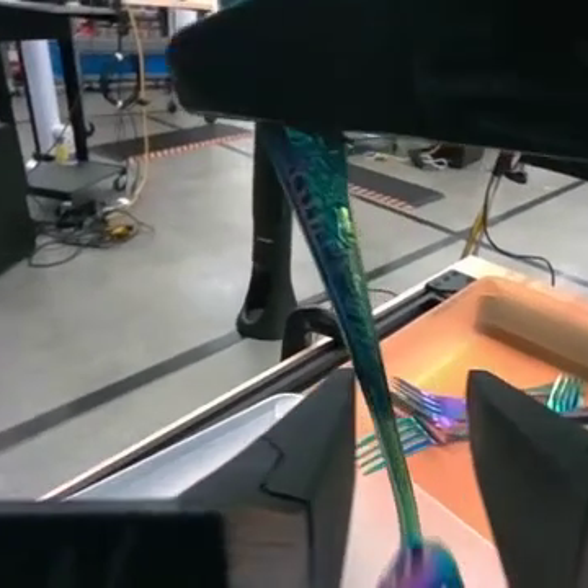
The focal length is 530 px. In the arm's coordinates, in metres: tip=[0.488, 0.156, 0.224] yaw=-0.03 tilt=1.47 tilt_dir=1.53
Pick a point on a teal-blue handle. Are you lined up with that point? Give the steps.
Teal-blue handle: pixel (347, 280)
Where the gripper would land if lowered straight down: (414, 391)
Error right in the picture ≈ -0.017 m
Error up in the picture ≈ 0.000 m
Picture right, in the arm's axes = (cos(yaw), sin(yaw)) = (cos(-0.03), sin(-0.03)) = (1.000, -0.030)
Picture up, in the arm's axes = (-sin(yaw), cos(yaw)) = (0.030, 1.000)
Move = error right × picture right + error up × picture up = -0.017 × (1.000, -0.030) + 0.000 × (0.030, 1.000) = (-0.017, 0.001) m
New position = tip + move = (0.488, 0.156) + (-0.017, 0.001) = (0.471, 0.157) m
Distance to move = √((-0.017)² + 0.001²) = 0.017 m
Lined up (within 0.02 m)? 0.017 < 0.02, so yes
